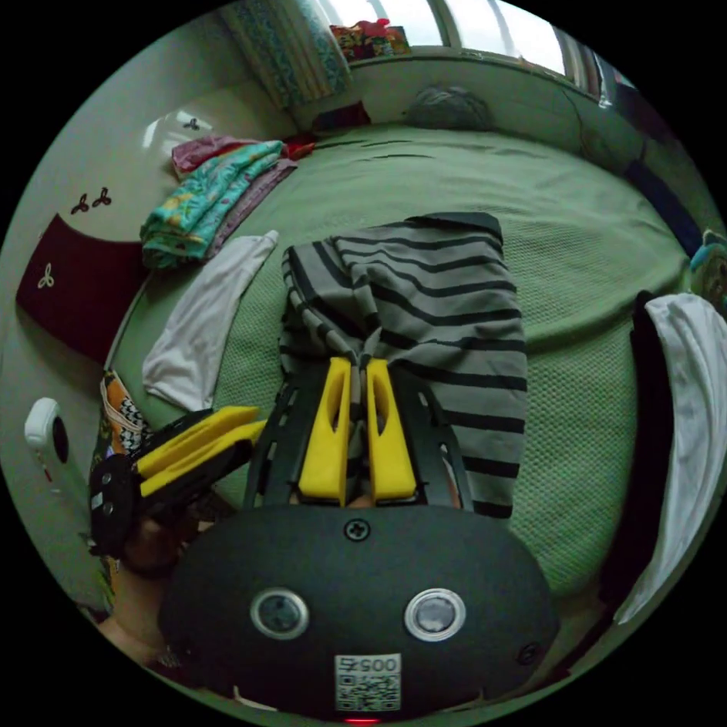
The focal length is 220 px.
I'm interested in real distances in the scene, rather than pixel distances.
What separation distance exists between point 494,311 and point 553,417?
0.125 metres

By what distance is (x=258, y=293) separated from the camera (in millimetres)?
312

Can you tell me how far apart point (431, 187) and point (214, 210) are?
1.787 ft

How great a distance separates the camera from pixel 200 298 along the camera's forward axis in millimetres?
350

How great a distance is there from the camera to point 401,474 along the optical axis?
63mm

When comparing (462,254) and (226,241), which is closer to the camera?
(462,254)

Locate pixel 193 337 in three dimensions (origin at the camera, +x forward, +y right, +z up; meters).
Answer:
(0.329, -0.321, 0.050)

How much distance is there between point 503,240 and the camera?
0.248 metres

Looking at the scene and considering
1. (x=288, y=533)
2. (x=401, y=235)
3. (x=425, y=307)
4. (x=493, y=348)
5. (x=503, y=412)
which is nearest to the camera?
(x=288, y=533)

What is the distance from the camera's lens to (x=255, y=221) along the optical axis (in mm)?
473

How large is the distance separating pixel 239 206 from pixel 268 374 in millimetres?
586

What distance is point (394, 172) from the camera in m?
0.396

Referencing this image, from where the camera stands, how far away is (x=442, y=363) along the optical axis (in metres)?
0.181

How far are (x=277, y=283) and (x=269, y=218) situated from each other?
305 millimetres

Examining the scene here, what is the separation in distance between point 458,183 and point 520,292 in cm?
30.4

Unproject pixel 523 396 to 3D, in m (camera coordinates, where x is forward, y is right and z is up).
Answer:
(0.147, 0.131, -0.027)

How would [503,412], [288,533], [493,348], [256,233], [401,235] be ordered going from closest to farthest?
[288,533] < [503,412] < [493,348] < [401,235] < [256,233]

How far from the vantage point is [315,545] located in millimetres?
41

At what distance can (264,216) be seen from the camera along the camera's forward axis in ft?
1.542

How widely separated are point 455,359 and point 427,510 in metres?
0.152

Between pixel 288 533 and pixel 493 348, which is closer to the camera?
pixel 288 533

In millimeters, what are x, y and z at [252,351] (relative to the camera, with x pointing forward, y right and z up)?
(279, -156, 17)

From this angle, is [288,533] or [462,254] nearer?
[288,533]
